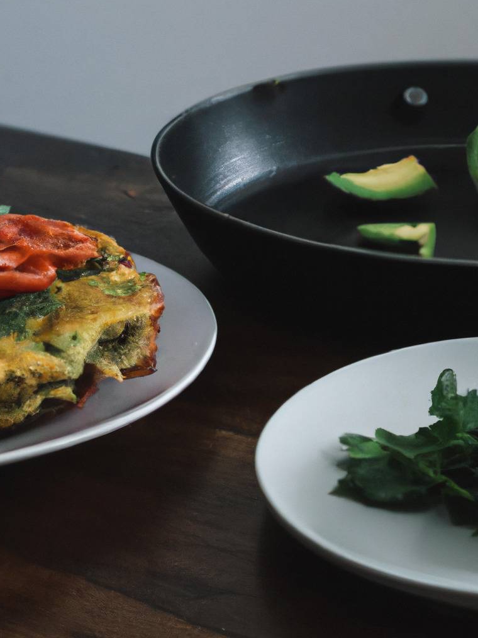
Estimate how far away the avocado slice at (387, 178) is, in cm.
94.3
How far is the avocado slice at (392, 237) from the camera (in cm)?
88.2
